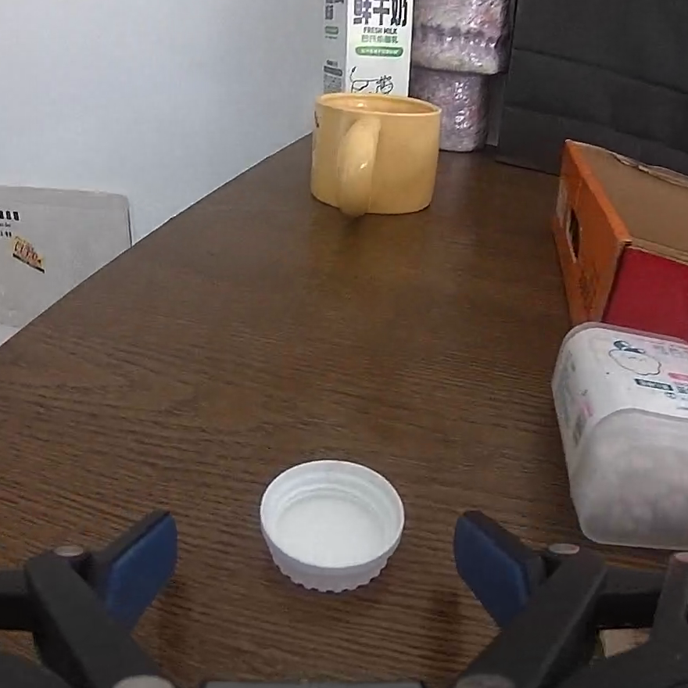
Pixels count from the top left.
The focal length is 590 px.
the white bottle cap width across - 4.1 cm
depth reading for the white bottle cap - 15.9 cm
